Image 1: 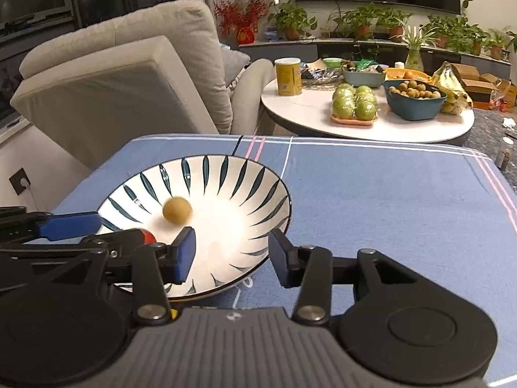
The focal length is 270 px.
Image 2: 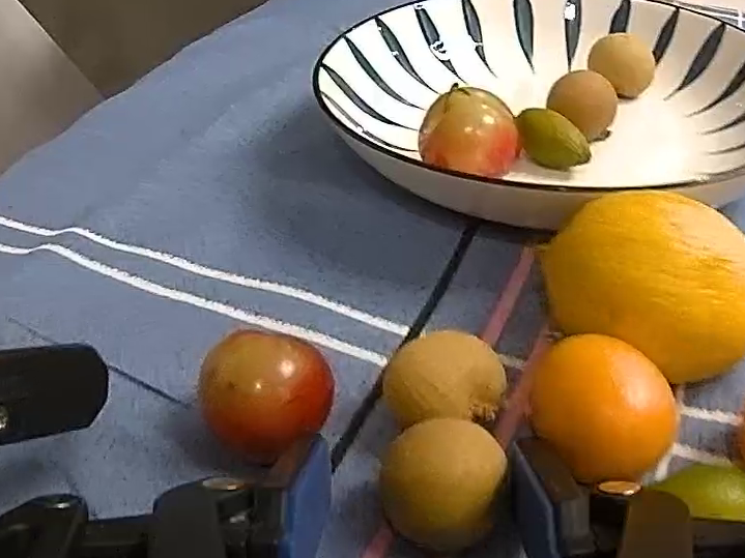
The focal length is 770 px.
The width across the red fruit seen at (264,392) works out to 32 mm.
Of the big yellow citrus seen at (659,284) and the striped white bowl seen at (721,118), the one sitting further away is the striped white bowl.
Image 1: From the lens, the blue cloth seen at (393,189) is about 257 mm away.
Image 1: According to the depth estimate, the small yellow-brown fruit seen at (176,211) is 253 mm from the camera.
